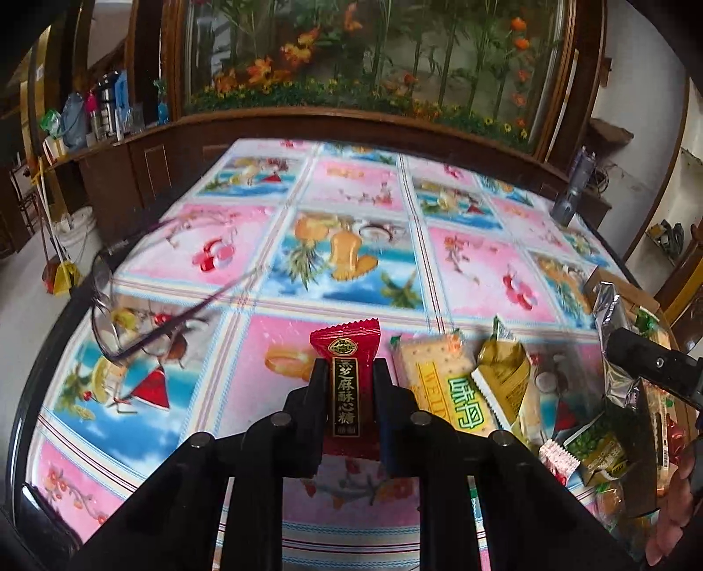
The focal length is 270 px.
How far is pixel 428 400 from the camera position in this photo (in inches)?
5.26

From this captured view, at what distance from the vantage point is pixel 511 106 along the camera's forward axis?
0.922 meters

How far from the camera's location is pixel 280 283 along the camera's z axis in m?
0.205

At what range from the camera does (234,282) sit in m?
0.200

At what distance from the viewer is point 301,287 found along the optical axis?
0.673 ft

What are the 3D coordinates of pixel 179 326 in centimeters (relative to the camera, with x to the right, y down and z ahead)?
(-12.3, 2.2, 16.5)

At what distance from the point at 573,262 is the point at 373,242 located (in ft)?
1.060

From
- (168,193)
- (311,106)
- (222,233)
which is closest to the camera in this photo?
(222,233)

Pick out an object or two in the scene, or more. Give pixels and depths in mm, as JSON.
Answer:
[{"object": "red sesame candy", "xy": [348, 387], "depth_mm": 112}]

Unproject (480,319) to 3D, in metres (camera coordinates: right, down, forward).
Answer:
(0.107, 0.019, 0.203)

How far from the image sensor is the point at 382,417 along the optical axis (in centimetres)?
8.3

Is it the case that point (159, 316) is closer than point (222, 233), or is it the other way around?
point (159, 316)

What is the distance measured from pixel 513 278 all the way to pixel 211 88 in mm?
1340

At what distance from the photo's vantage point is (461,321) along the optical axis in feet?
0.652

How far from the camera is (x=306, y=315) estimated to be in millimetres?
187

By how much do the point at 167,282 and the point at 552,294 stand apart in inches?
15.10

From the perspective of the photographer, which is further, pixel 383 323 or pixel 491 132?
pixel 491 132

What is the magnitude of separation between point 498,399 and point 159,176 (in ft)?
4.768
